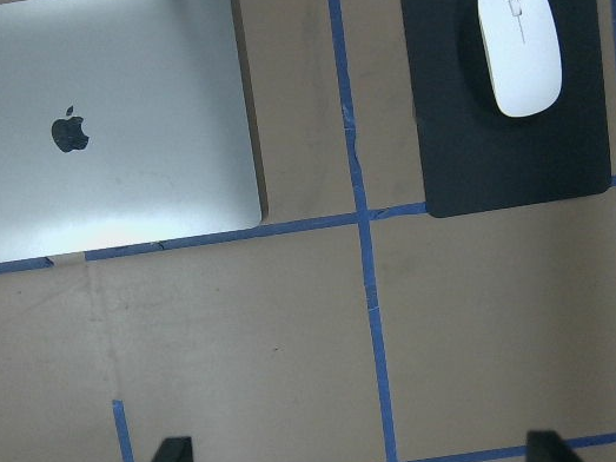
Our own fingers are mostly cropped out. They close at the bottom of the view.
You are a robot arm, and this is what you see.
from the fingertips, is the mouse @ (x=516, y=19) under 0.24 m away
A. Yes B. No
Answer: B
